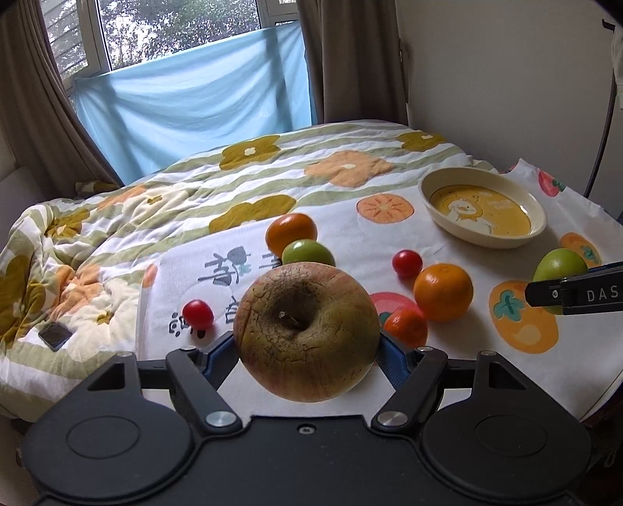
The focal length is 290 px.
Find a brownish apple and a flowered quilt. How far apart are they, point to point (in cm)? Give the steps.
Brownish apple: at (306, 324), depth ≈ 12.4 cm
Flowered quilt: at (74, 260), depth ≈ 78.1 cm
Gap in the image plane ≈ 81.8 cm
Depth gap = 78.1 − 12.4 = 65.7 cm
Straight-line distance = √(gap in the image plane² + depth gap²) = √(81.8² + 65.7²) = 104.9 cm
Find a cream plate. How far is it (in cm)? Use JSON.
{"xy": [479, 206], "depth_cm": 38.1}
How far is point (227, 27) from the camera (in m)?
1.12
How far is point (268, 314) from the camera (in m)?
0.12
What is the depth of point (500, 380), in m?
0.08
